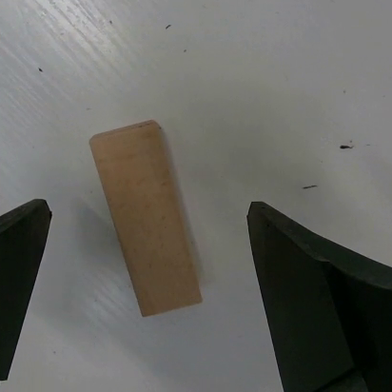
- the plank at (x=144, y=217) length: 9.0 cm
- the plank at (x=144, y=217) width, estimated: 3.1 cm
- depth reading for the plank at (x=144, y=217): 16.9 cm
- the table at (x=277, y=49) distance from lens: 16.9 cm
